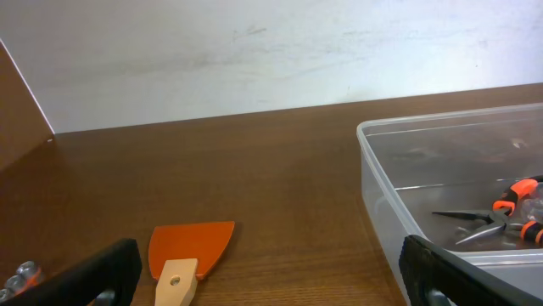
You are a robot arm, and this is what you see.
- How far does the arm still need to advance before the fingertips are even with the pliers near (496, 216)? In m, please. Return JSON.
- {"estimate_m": 0.156}
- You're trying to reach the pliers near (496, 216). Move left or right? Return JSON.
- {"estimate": "right"}
